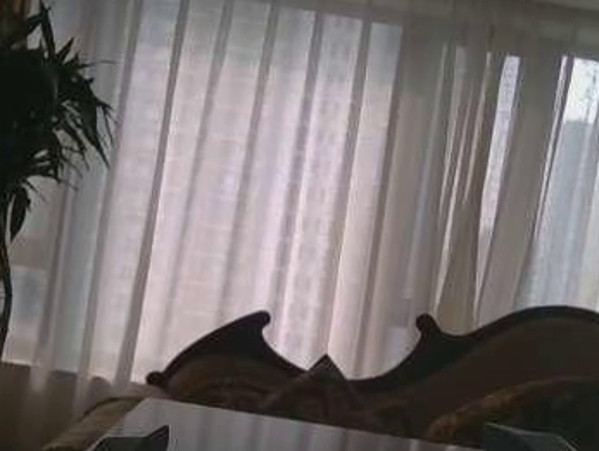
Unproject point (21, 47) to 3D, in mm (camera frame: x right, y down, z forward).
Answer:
(-826, -526, 2054)

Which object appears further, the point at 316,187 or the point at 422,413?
the point at 316,187

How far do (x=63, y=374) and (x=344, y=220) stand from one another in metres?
1.342

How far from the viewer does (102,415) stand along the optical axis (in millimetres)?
1654

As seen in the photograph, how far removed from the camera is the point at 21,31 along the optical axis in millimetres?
2035

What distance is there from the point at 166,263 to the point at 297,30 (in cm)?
112.0

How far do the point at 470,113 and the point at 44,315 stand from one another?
6.501 ft

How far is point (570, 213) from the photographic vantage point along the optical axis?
2.943m

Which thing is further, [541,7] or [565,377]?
[541,7]

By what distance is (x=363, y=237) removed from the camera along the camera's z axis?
113.23 inches

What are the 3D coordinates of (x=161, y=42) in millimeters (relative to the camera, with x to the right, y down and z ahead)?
(-576, -759, 2896)

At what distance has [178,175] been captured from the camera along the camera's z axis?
286.1 centimetres

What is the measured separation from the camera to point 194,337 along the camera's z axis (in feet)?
9.167

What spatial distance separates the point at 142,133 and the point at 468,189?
54.61 inches

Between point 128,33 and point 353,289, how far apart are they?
142.0cm

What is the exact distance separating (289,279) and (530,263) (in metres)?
1.040

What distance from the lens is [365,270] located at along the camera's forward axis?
9.405ft

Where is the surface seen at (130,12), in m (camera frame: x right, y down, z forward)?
(-0.706, -0.881, 2.902)

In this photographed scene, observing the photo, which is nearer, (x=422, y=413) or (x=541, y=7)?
(x=422, y=413)

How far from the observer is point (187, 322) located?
2.821 metres

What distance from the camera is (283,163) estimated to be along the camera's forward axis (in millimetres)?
2884
